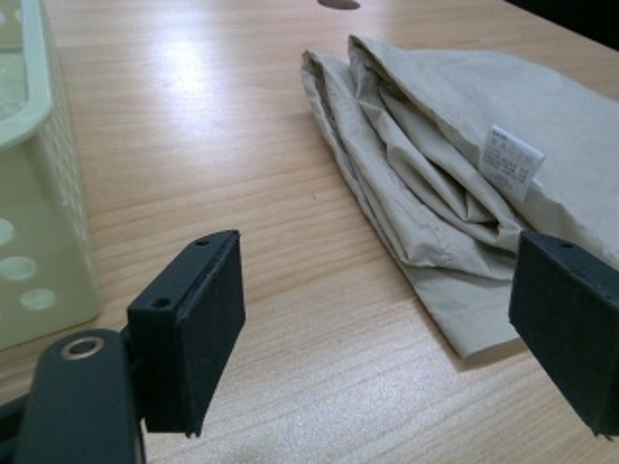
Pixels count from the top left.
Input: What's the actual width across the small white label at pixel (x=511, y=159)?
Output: 2.3 centimeters
